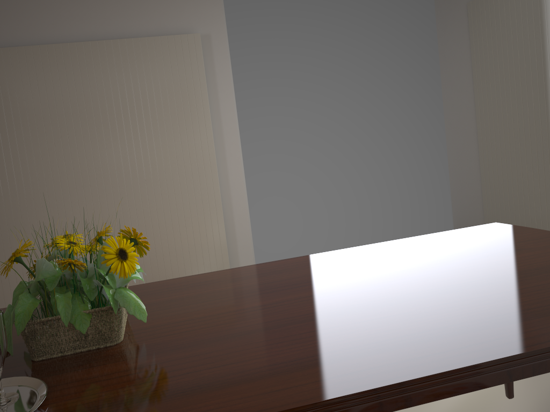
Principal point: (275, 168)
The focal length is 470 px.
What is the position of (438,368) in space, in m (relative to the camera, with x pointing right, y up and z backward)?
(0.25, -0.31, -0.72)

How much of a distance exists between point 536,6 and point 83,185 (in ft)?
11.1

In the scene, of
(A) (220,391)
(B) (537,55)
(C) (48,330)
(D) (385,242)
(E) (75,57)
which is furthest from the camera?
(E) (75,57)

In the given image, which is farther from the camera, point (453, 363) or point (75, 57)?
point (75, 57)

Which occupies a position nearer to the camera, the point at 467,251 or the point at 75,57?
the point at 467,251

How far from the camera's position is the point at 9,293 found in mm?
3520

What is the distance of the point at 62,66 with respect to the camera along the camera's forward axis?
3.50 meters

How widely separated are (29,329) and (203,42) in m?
3.16

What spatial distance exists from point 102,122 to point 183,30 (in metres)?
0.95

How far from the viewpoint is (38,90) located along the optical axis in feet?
11.4

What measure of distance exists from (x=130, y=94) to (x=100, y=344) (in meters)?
2.92

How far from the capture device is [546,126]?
3099 mm

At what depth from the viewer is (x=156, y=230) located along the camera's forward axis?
371 cm

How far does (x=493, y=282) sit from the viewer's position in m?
1.04

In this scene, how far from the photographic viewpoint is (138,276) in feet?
3.24

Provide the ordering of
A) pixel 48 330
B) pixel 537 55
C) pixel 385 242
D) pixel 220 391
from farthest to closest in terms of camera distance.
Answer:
pixel 537 55 → pixel 385 242 → pixel 48 330 → pixel 220 391

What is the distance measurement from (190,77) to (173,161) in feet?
2.18

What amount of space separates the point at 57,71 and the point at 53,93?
169 millimetres

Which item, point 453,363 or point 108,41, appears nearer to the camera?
point 453,363

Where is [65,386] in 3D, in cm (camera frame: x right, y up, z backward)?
(-35, -37, -80)

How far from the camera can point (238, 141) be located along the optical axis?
3.88 m

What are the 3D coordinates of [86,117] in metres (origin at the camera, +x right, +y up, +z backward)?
(-1.41, 0.38, -3.56)

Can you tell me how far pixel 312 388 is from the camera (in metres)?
0.71
